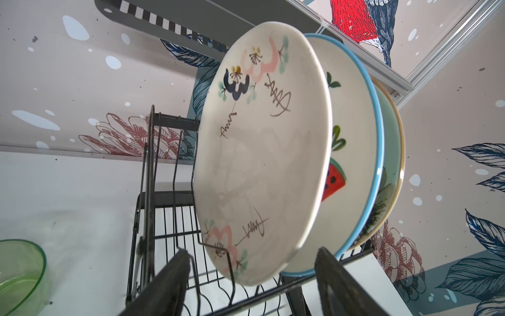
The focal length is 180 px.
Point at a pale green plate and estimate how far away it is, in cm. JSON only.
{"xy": [392, 153], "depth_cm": 13.4}
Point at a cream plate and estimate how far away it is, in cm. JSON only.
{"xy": [259, 153], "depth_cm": 15.0}
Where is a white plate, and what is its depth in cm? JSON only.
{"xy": [355, 163], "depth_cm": 11.3}
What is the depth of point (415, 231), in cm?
55.4
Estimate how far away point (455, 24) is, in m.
0.502
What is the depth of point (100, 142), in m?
0.428
